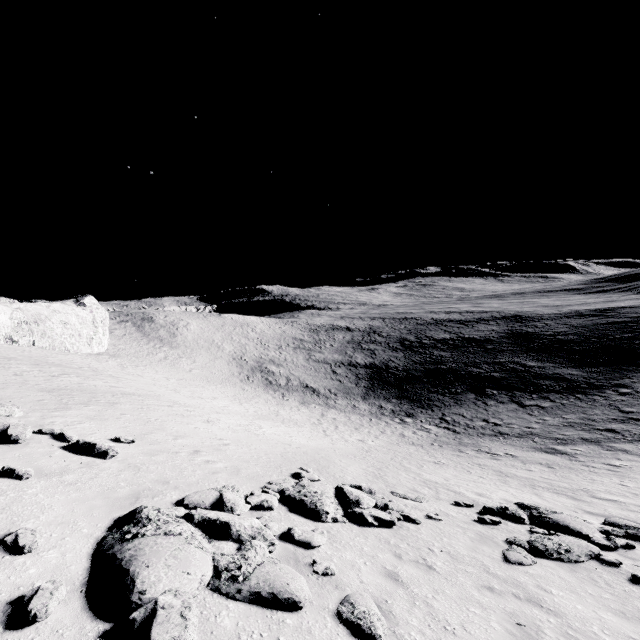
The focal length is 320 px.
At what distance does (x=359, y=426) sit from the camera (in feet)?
115

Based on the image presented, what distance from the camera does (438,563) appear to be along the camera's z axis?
24.1ft

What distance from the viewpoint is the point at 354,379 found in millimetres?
55156

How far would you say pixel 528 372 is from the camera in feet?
150

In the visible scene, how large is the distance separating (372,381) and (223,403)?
28.6 m

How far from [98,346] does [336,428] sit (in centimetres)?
3355

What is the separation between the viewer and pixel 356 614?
196 inches

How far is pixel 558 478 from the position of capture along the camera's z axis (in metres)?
18.0

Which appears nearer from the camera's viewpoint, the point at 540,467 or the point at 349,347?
the point at 540,467

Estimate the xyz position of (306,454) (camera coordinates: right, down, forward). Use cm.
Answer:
(-73, 726, 1728)

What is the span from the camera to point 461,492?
1456 centimetres

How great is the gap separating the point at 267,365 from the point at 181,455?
4665cm

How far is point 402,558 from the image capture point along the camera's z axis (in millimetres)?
7301

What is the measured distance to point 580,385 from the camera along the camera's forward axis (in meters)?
38.4

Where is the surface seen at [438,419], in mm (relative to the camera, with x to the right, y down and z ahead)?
(13759, 11553, 37156)

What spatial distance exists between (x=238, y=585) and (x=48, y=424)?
10.3m

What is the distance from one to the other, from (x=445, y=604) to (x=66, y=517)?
7393 millimetres

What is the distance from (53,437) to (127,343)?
152 ft

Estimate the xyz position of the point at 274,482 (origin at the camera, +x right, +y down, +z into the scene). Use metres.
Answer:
(-1.57, 5.60, 11.03)

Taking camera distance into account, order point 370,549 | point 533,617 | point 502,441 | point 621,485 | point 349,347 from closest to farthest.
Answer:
point 533,617, point 370,549, point 621,485, point 502,441, point 349,347

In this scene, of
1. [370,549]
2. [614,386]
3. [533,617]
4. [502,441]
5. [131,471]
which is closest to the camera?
[533,617]

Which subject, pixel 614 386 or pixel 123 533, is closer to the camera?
pixel 123 533

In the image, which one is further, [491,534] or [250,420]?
[250,420]
